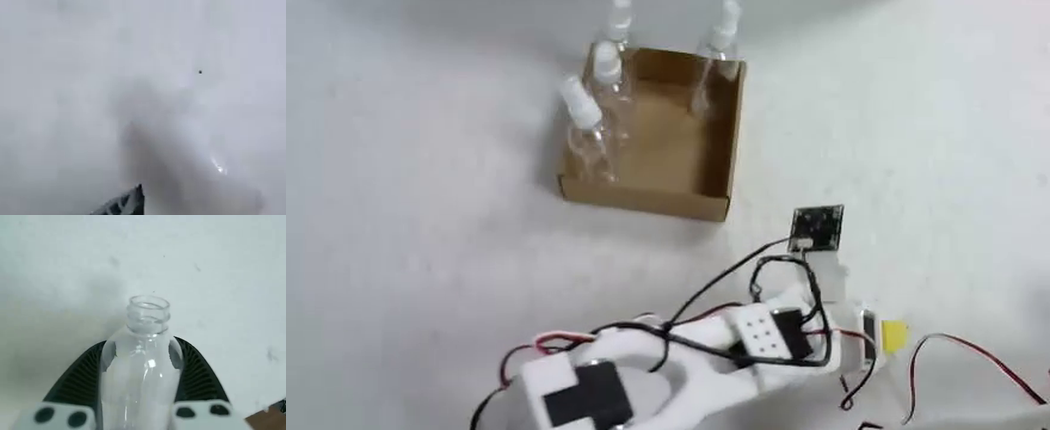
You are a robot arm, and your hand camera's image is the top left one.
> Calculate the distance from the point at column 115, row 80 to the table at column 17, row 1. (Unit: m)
0.036 m
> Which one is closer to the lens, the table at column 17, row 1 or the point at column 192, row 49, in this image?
the table at column 17, row 1
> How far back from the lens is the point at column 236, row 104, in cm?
16.4 cm
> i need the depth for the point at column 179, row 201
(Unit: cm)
15.0 cm
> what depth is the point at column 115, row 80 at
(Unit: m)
0.142 m
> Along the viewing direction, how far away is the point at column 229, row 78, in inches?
6.4 in
